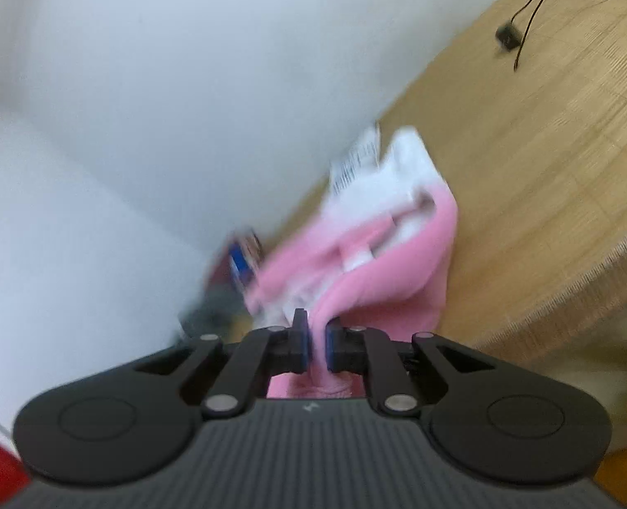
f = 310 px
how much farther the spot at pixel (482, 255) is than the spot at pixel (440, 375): 0.22 metres
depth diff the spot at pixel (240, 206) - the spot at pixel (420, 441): 1.09 metres
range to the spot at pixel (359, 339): 0.11 metres
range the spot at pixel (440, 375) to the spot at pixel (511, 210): 0.29 metres
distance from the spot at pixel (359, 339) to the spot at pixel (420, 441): 0.06 metres
